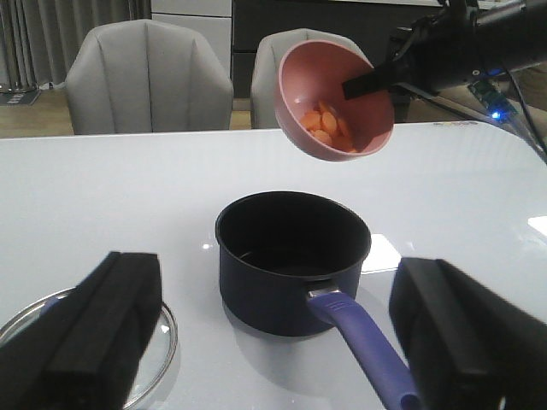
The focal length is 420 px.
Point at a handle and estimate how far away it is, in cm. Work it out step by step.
Location: (363, 342)
Edge pixels: (354, 357), (384, 334)
Span in the image = √((384 − 354)² + (357 − 334)²) = 38 px
True span ≈ 2.9 cm
Depth = focal length × true span ÷ span in the image = 420 × 2.9 ÷ 38 = 32.1 cm
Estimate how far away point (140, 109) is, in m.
1.333
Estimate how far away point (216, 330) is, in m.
0.436
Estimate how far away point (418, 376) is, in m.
0.089
